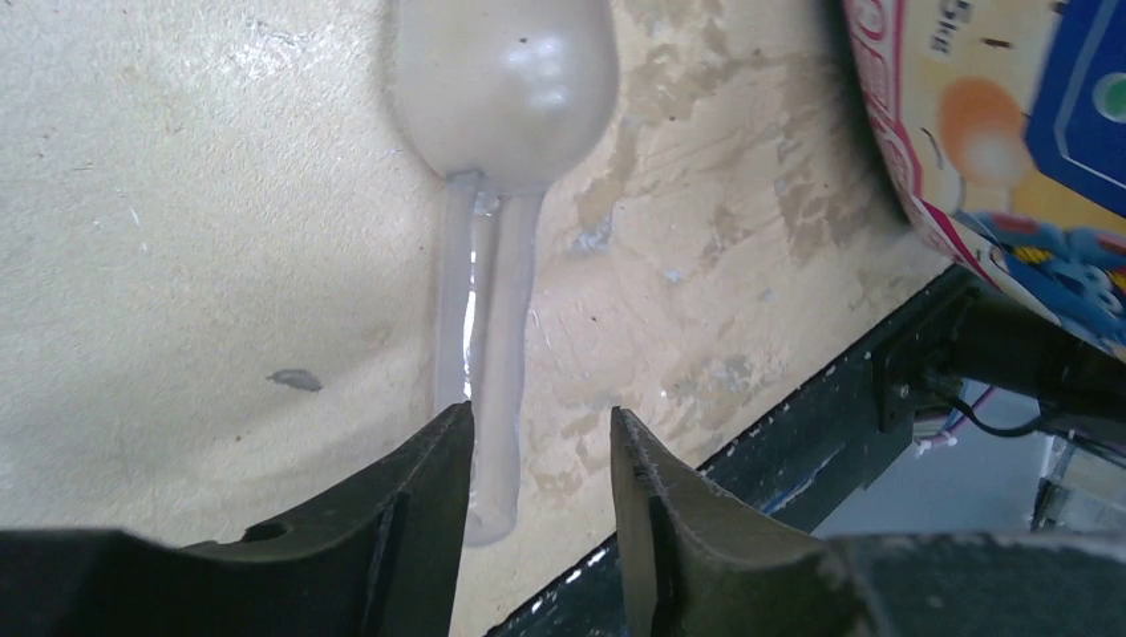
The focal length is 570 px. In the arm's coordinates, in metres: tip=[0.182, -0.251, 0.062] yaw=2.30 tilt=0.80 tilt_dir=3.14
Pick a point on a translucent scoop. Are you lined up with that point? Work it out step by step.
Translucent scoop: pixel (506, 60)
Where the gripper would land, going straight down: (453, 357)
Gap right in the picture: about 0.001 m
Gap up in the picture: about 0.088 m
Picture right, in the arm's axes = (cos(yaw), sin(yaw)) = (cos(2.30), sin(2.30)) = (-0.666, 0.746)
Picture up, in the arm's axes = (-sin(yaw), cos(yaw)) = (-0.746, -0.666)
Move = gap right * picture right + gap up * picture up = 0.001 * (-0.666, 0.746) + 0.088 * (-0.746, -0.666) = (-0.066, -0.058) m
New position = tip + move = (0.182, -0.251) + (-0.066, -0.058) = (0.116, -0.309) m
Distance to move = sqrt((-0.066)^2 + (-0.058)^2) = 0.088 m
Lined up (within 0.02 m)? 0.088 >= 0.02, so no
